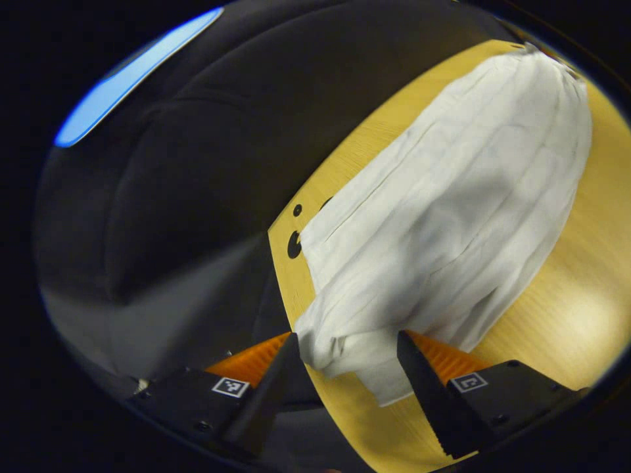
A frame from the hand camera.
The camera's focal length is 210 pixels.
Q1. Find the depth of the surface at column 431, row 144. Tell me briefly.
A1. Looking through the camera, the surface at column 431, row 144 is about 182 mm away.

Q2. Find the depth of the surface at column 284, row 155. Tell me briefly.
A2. Looking through the camera, the surface at column 284, row 155 is about 294 mm away.

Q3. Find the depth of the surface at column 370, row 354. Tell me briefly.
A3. Looking through the camera, the surface at column 370, row 354 is about 147 mm away.

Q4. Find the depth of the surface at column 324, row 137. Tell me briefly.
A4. Looking through the camera, the surface at column 324, row 137 is about 301 mm away.

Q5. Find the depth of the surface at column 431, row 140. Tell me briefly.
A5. Looking through the camera, the surface at column 431, row 140 is about 184 mm away.

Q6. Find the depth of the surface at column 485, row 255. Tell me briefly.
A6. Looking through the camera, the surface at column 485, row 255 is about 108 mm away.

